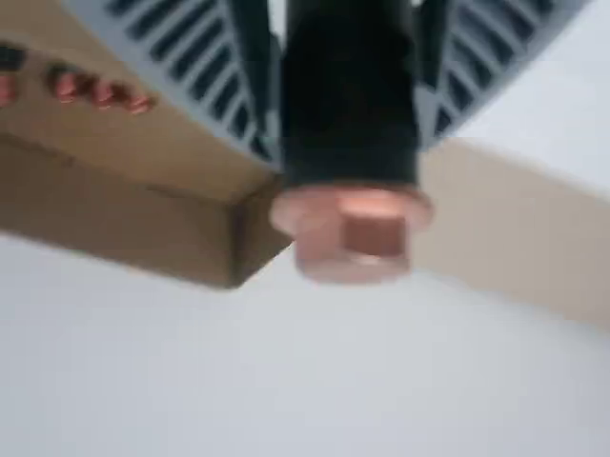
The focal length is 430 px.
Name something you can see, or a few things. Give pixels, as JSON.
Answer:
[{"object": "black sleeve", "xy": [347, 94]}, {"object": "bolt", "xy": [351, 228]}]

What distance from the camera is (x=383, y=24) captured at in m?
0.108
